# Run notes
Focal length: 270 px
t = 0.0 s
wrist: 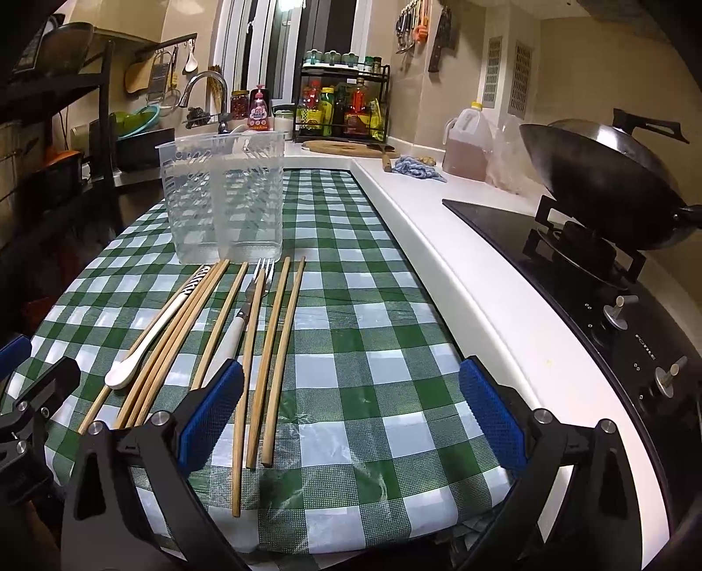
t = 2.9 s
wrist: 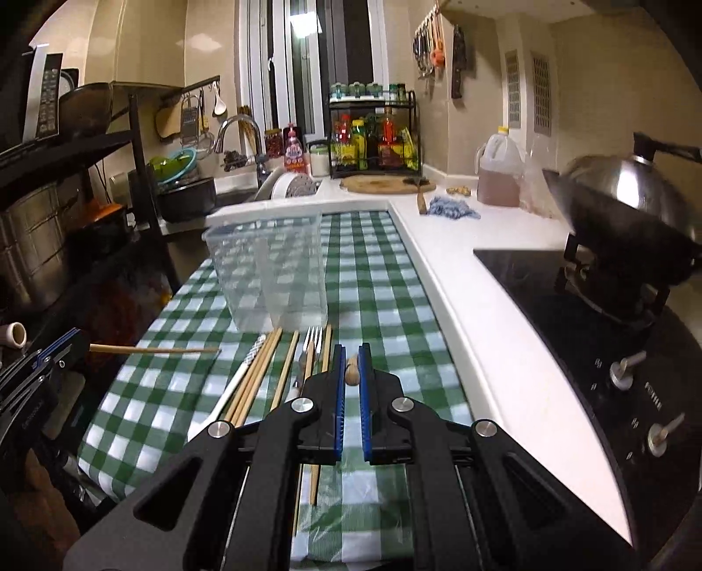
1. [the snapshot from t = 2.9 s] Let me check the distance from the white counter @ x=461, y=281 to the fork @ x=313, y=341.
Around 220mm.
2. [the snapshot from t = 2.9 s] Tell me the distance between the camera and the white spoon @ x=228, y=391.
Around 276mm.
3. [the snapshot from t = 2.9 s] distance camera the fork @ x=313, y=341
Around 346mm.
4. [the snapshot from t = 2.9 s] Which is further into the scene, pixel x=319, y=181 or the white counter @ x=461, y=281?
Pixel x=319, y=181.
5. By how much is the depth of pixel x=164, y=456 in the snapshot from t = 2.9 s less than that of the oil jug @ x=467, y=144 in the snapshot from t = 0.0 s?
458mm.
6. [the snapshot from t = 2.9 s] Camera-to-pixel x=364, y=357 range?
Around 110mm.
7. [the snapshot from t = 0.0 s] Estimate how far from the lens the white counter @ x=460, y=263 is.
Around 246mm.
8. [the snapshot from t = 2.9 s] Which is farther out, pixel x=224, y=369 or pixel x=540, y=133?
Pixel x=540, y=133.
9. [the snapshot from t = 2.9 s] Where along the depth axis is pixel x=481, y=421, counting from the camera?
Around 68mm.
